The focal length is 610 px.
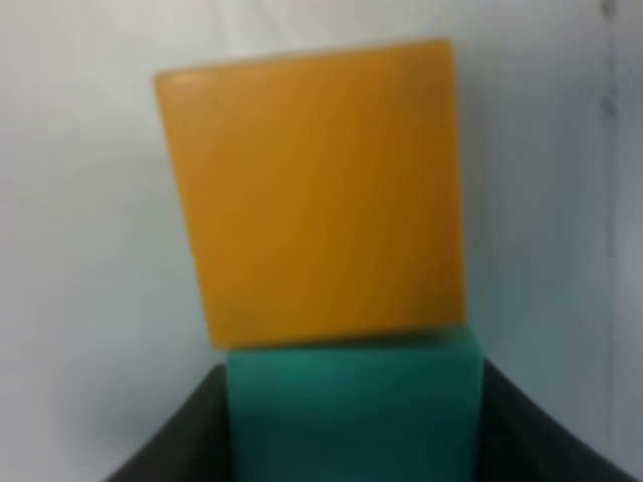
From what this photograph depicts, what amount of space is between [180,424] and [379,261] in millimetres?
47

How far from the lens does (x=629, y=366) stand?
0.149m

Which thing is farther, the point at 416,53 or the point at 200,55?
the point at 200,55

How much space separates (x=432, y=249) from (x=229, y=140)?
0.127ft

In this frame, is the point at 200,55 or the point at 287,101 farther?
the point at 200,55

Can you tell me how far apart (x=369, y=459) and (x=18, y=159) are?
0.094m

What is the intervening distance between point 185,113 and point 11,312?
7.5 centimetres

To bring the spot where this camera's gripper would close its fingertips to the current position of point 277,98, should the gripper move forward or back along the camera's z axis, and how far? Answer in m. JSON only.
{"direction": "back", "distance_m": 0.023}

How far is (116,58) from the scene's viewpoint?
0.410 feet

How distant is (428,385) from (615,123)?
2.73 inches

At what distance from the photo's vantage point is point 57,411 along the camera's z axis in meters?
0.149

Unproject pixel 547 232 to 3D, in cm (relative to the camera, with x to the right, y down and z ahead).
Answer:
(5.0, -0.2, 13.7)

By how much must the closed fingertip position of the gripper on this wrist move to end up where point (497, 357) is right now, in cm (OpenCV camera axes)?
(3.9, -0.2, 2.6)

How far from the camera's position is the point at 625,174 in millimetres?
134

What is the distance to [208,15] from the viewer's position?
0.405 ft

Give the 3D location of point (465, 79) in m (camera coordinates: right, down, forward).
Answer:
(0.029, -0.034, 0.127)

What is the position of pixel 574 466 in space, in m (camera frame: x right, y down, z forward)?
(0.040, 0.036, 0.099)

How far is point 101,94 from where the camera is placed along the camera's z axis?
0.127 m

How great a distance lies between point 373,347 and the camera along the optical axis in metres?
0.111

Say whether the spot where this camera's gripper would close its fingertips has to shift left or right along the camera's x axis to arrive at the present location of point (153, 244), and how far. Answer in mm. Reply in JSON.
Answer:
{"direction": "left", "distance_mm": 41}

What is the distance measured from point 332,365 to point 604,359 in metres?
0.076

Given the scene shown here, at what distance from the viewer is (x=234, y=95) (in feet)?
0.318

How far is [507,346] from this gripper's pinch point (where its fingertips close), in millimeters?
48

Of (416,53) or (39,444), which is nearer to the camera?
(416,53)

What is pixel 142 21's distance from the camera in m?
0.123
